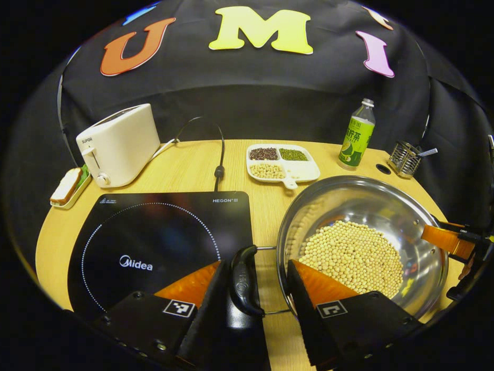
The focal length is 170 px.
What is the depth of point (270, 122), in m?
0.543
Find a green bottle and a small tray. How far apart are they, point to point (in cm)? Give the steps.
Green bottle: pixel (362, 120), depth ≈ 29.0 cm
Small tray: pixel (301, 170), depth ≈ 33.2 cm
Offset in the image plane ≈ 19.0 cm
Depth offset = 33.2 - 29.0 = 4.2 cm
Total distance = sqrt(offset in the image plane^2 + depth offset^2) = sqrt(19.0^2 + 4.2^2) = 19.5 cm
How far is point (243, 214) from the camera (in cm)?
23.3
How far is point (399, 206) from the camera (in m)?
0.197
